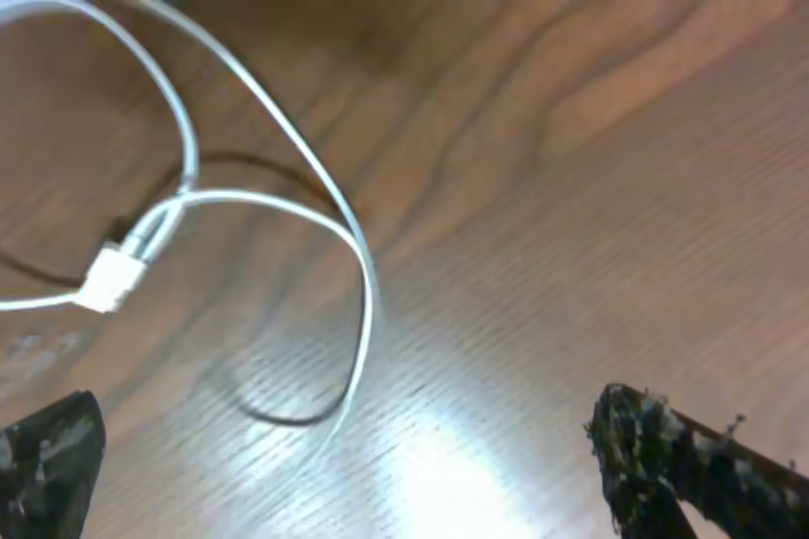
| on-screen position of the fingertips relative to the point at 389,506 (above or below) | above |
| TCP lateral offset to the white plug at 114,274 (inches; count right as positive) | -3.2 |
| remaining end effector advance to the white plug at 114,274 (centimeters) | 8.6 |
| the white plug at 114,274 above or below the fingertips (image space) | above |
